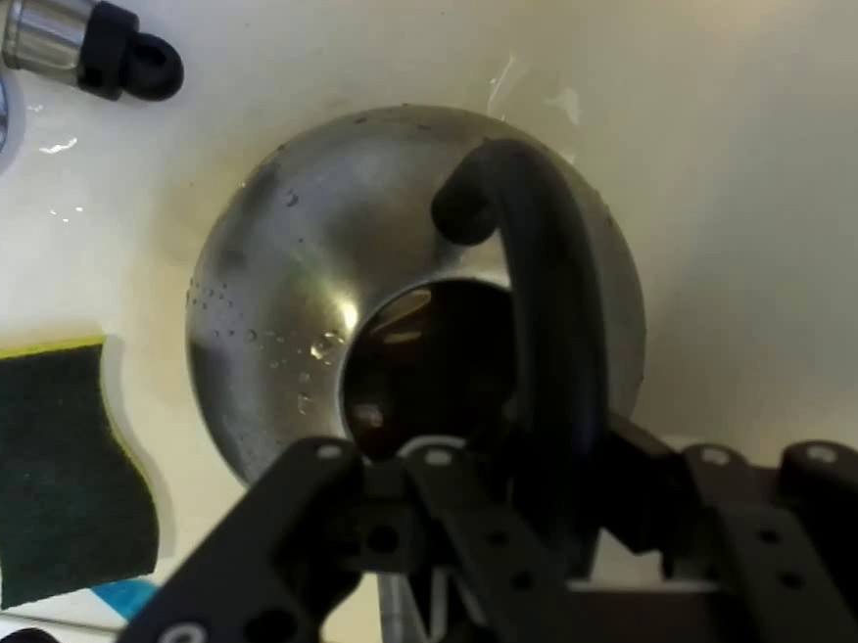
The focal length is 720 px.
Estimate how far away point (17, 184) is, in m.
0.31
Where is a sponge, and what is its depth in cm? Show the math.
Position in the image: (35, 458)
Endpoints: (5, 353), (78, 588)
Apparent size = sqrt((78 - 5)^2 + (588 - 353)^2) = 246 px
Physical size: about 11.4 cm
Depth = focal length * physical size / apparent size = 720 * 11.4 / 246 = 33.4 cm
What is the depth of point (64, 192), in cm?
31.6
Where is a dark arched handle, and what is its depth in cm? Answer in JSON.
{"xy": [562, 388], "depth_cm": 13.4}
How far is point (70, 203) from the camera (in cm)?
31.8
